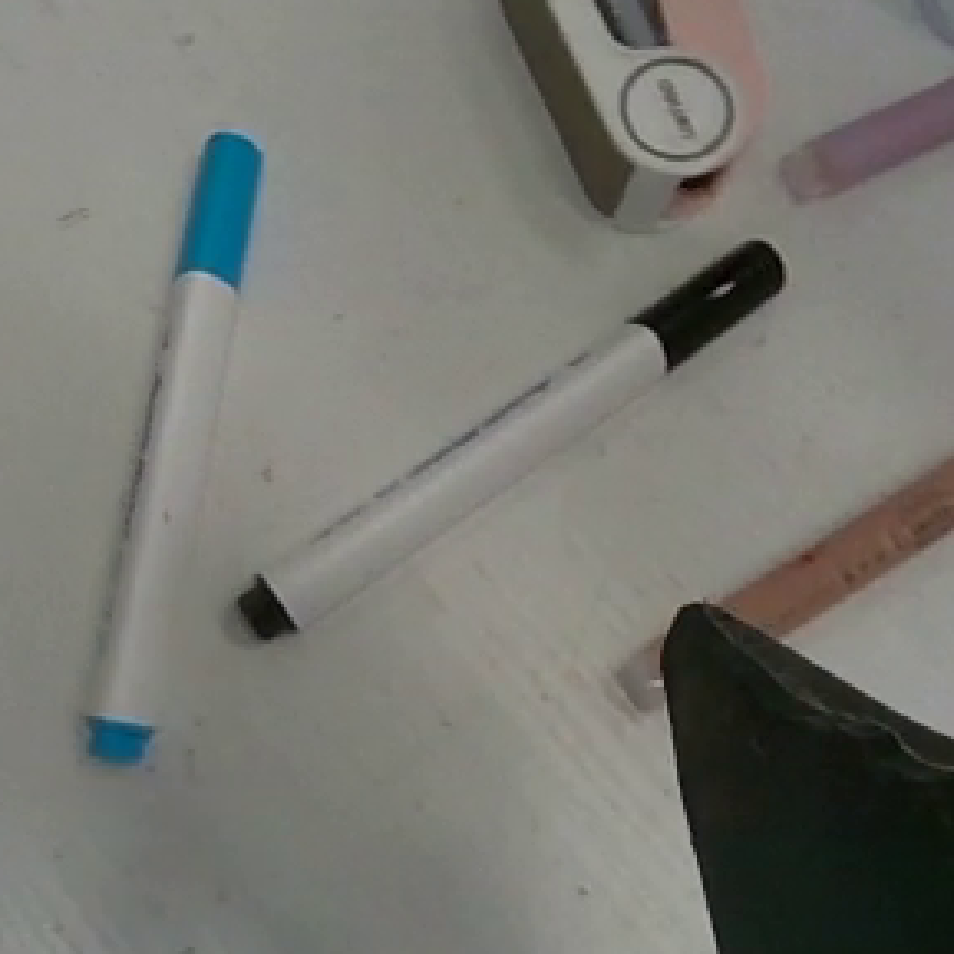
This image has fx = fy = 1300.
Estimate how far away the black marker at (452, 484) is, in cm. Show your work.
Real span ≈ 12.2 cm
Endpoints: (250, 625), (779, 258)
Apparent span = √((779 - 250)² + (625 - 258)²) = 644 px
Depth = focal length × real span / apparent span = 1300 × 12.2 / 644 = 24.6 cm
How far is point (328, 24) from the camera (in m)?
0.27
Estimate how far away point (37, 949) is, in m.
0.23
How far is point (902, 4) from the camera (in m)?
0.27
